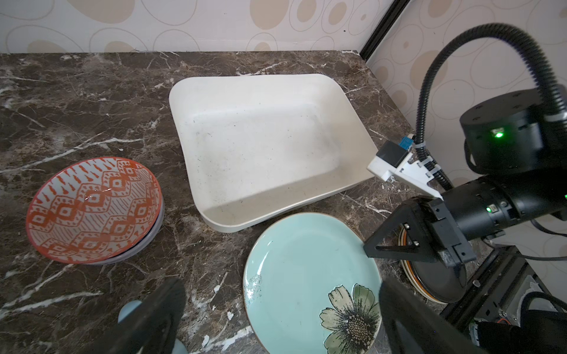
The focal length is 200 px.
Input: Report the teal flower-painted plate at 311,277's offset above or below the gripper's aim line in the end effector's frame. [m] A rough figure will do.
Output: Go 0.19 m down.
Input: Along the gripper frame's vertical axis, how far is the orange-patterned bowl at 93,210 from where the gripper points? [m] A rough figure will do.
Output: Go 0.06 m down.
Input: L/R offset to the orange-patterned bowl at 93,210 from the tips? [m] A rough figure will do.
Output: 0.24 m to the left.
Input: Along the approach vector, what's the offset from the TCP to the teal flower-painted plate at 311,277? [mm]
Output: That'd be 157 mm.
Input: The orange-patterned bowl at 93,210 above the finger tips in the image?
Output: Yes.
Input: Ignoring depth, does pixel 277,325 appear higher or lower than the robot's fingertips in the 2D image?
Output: Pixel 277,325 is lower in the 2D image.
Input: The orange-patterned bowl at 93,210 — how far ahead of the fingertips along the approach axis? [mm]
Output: The orange-patterned bowl at 93,210: 150 mm.
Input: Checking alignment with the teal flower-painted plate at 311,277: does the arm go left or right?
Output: Right, as far as I can tell.
